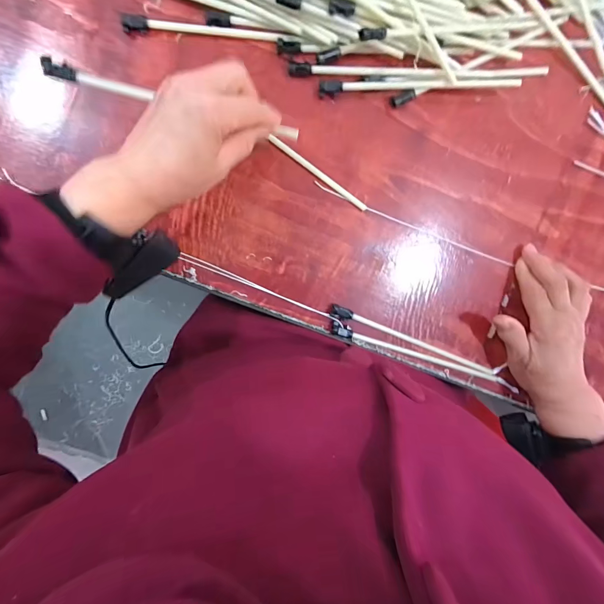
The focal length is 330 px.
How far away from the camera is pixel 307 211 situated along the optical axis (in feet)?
1.131

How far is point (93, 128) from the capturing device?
32.3 centimetres

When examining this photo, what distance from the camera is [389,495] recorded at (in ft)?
0.529

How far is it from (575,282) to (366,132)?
265 millimetres

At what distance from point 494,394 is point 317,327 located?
224 mm

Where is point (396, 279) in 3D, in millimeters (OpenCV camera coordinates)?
(104, -24, 360)

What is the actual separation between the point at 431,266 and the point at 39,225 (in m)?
0.346

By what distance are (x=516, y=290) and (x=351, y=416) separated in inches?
11.11

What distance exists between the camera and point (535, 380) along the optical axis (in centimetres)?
34.3

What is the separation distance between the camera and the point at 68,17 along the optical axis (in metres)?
0.306

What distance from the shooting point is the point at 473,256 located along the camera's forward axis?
0.360 metres

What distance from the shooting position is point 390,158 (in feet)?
1.137

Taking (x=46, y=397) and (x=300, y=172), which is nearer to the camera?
(x=300, y=172)

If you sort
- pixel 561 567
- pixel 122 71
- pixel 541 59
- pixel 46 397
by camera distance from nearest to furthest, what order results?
pixel 561 567, pixel 122 71, pixel 541 59, pixel 46 397

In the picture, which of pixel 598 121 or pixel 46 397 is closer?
pixel 598 121

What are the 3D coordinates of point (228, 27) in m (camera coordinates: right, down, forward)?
(-0.071, -0.263, 0.316)

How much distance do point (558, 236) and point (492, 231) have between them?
7.8 centimetres

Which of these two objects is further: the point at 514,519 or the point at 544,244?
the point at 544,244

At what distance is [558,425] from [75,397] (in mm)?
1138

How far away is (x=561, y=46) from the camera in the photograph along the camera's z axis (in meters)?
0.340

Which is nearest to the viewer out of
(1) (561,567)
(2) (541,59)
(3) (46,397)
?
(1) (561,567)

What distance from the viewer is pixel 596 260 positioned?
1.232ft

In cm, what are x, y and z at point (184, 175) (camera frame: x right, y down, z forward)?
(-8.7, -9.4, 24.5)
